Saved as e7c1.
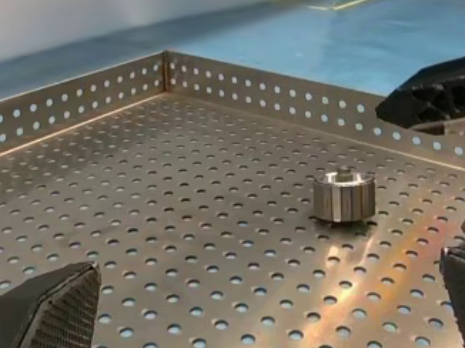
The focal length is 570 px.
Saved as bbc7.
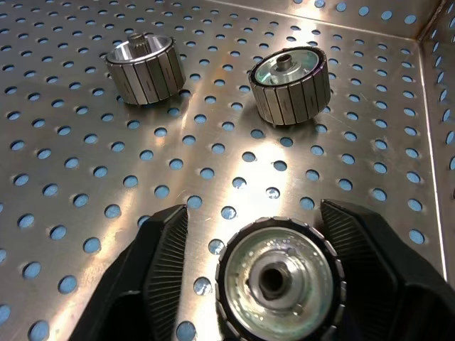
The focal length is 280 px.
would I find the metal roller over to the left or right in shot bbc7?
Left.
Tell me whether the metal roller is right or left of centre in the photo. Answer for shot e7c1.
Right.
